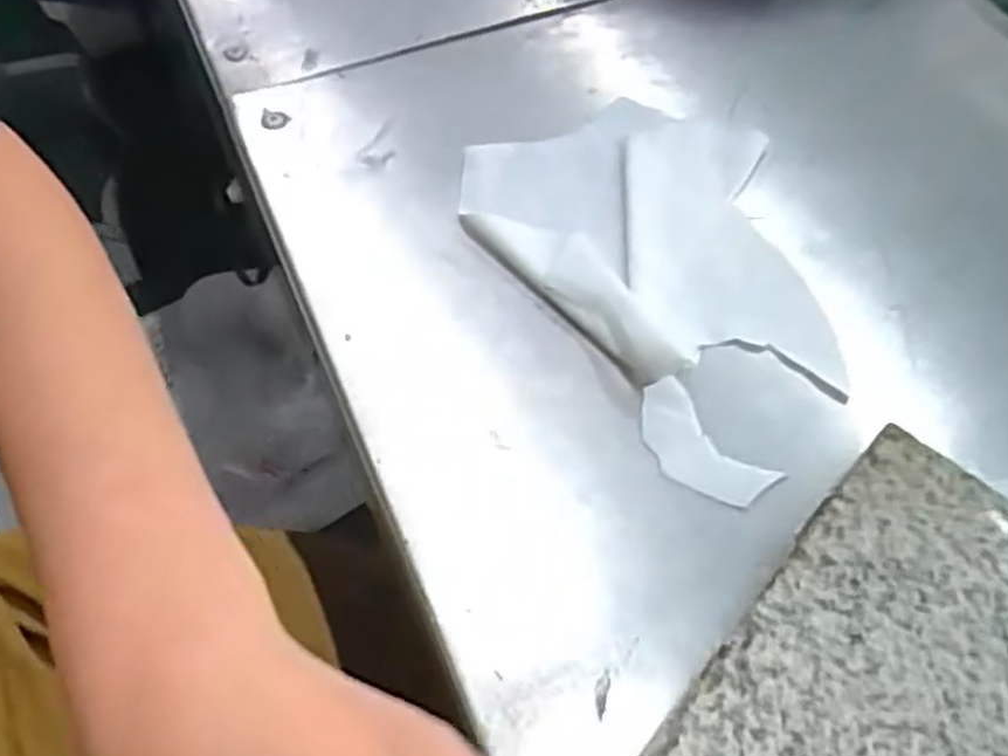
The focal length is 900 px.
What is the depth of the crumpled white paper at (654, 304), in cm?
37.9
